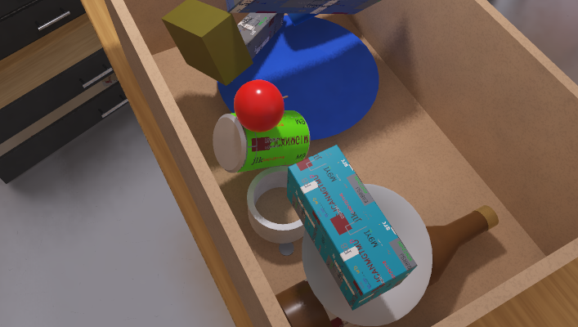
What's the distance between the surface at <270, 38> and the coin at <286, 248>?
356 mm.

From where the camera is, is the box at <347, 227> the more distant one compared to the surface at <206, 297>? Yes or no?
No.

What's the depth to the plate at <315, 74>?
767 mm.

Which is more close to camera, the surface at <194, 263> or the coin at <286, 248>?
The coin at <286, 248>.

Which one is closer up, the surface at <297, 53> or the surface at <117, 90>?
The surface at <297, 53>.

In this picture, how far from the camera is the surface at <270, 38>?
768 mm.

